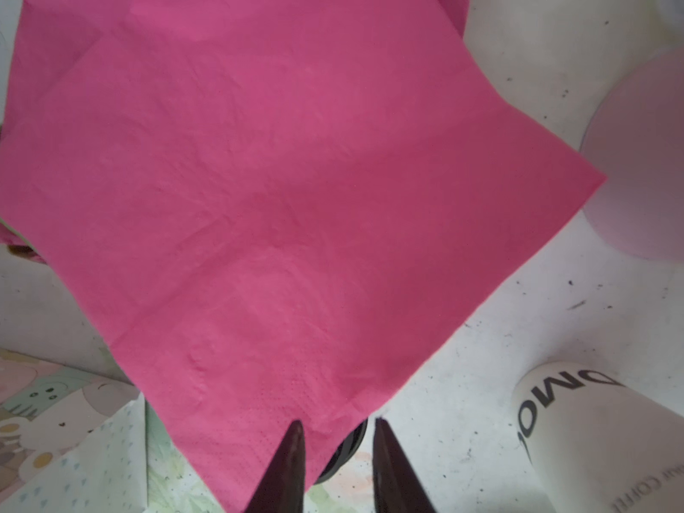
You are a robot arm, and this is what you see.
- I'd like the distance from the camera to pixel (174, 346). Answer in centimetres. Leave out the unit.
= 13.0
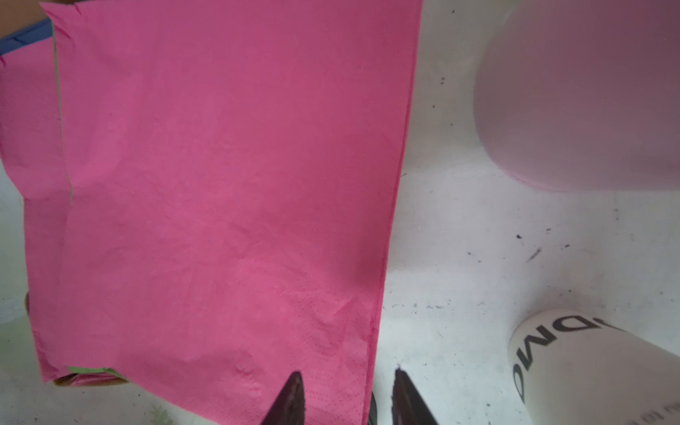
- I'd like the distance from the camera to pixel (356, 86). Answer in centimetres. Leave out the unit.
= 14.0
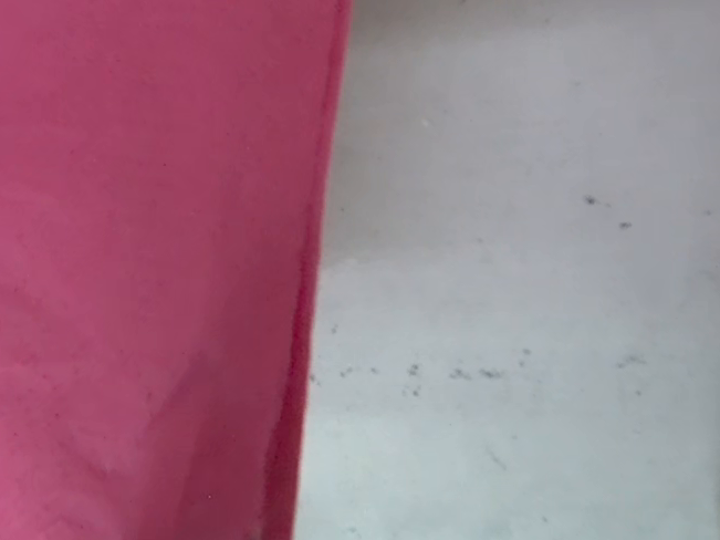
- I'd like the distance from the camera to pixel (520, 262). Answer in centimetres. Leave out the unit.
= 16.9
